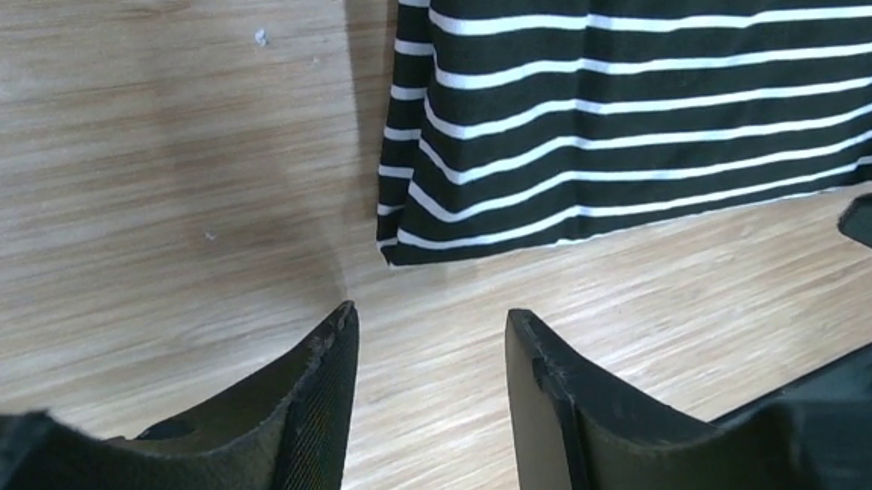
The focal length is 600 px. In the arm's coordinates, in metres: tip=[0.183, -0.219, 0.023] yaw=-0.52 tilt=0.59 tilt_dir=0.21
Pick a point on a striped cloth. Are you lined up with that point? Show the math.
Striped cloth: at (631, 50)
Where the gripper would land: (410, 288)
Error right in the image ≈ 0.048 m
Error up in the image ≈ 0.062 m
Image right, in the arm's axes = (cos(yaw), sin(yaw)) = (cos(-0.52), sin(-0.52)) = (0.868, -0.497)
Image up, in the arm's axes = (-sin(yaw), cos(yaw)) = (0.497, 0.868)
Move = error right × image right + error up × image up = 0.048 × (0.868, -0.497) + 0.062 × (0.497, 0.868) = (0.072, 0.030) m
Target = tip + move = (0.183, -0.219) + (0.072, 0.030) = (0.255, -0.189) m
Length of the move = √(0.072² + 0.030²) = 0.078 m
Lined up (within 0.02 m)? 0.078 ≥ 0.02, so no
